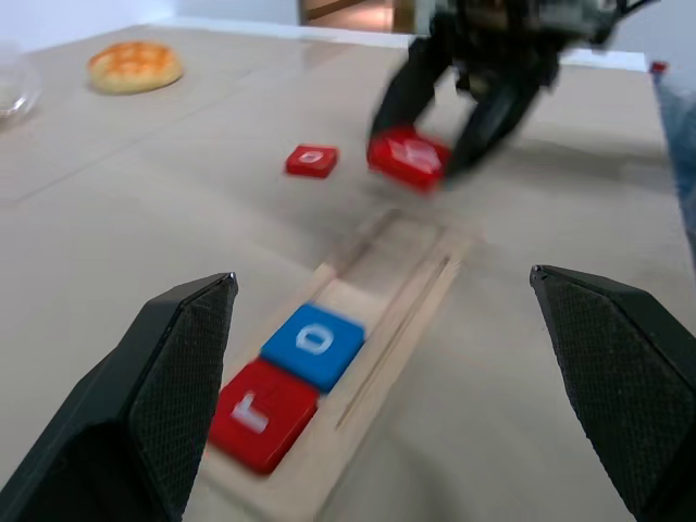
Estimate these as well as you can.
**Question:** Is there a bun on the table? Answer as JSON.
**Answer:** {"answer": "yes"}

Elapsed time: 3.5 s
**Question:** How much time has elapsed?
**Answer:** The elapsed time is 3.5 s.

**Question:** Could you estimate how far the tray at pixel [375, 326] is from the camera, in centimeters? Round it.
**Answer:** Somewhere near 18 centimeters.

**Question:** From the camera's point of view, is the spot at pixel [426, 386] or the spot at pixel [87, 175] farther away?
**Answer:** The spot at pixel [87, 175] is the more distant one.

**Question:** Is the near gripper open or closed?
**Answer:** The near gripper is open.

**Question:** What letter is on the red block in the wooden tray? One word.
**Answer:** L

